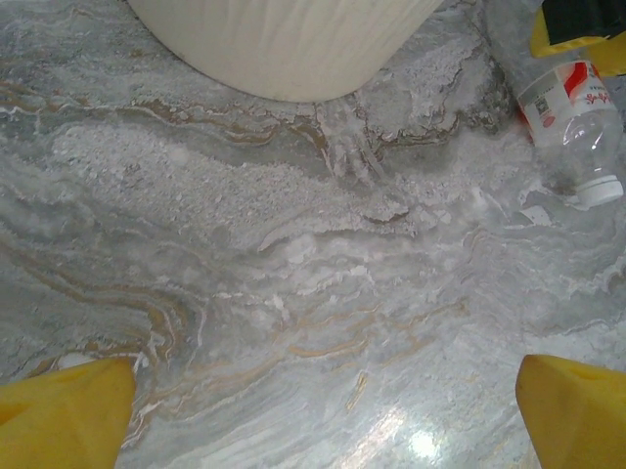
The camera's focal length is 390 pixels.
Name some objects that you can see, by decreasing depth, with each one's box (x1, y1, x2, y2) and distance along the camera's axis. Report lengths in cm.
- clear plastic bottle: [485, 0, 624, 207]; 33.1 cm
- white ribbed bin: [129, 0, 442, 102]; 21.9 cm

